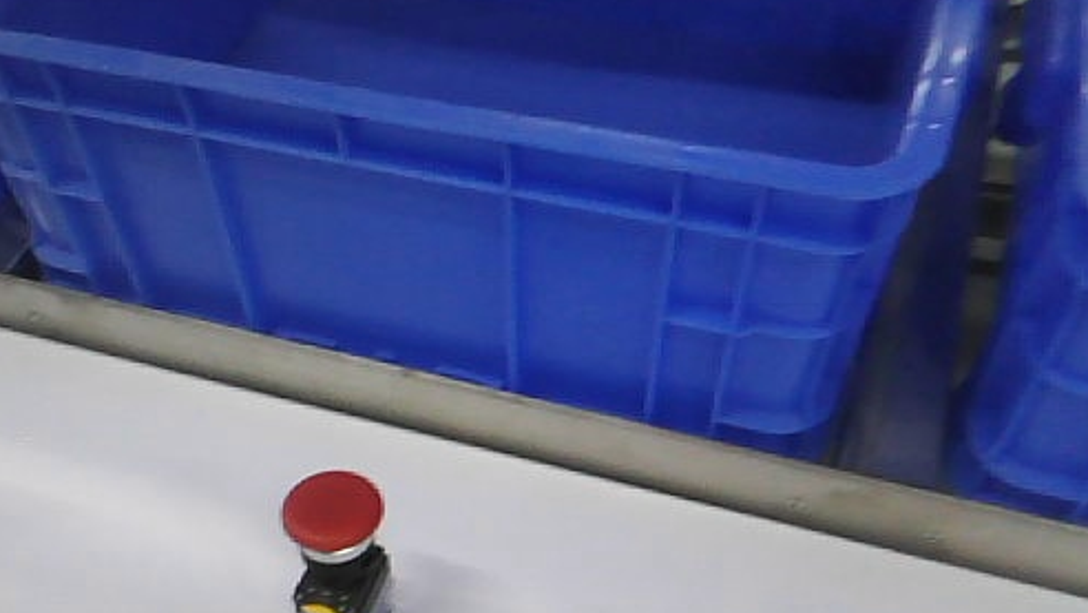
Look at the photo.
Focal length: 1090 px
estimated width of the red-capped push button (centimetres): 3.7
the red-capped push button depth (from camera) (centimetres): 40.1
